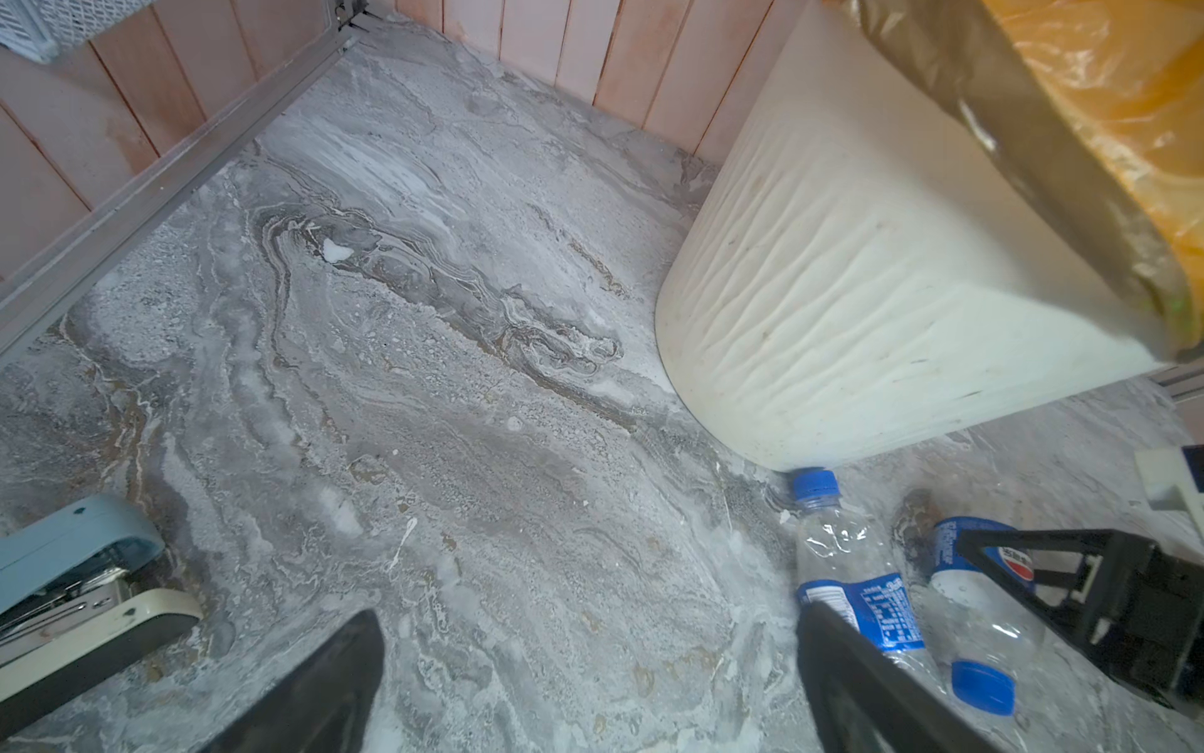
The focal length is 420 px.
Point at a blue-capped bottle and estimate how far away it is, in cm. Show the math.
Location: (850, 576)
Opposite edges: (803, 607), (899, 572)
Size in the image = √((899 - 803)² + (607 - 572)²) = 102 px
Actual size ≈ 7.1 cm
Distance = focal length × actual size / size in the image = 420 × 7.1 / 102 = 29.2 cm
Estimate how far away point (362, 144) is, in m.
0.362
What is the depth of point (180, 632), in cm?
20.0
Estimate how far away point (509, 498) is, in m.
0.273
